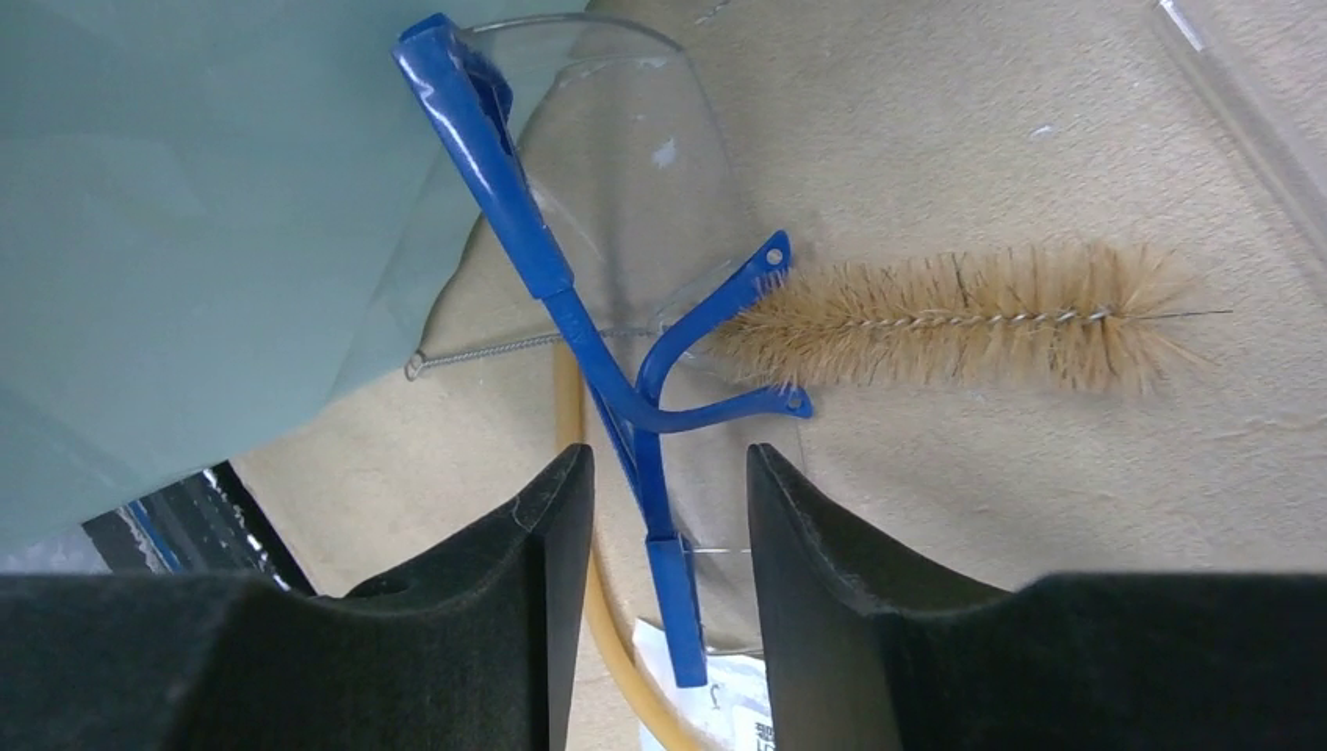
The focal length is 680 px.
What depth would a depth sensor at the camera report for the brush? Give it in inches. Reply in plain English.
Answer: Its depth is about 5.4 in.
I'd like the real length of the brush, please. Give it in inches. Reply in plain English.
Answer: Around 3.3 in long.
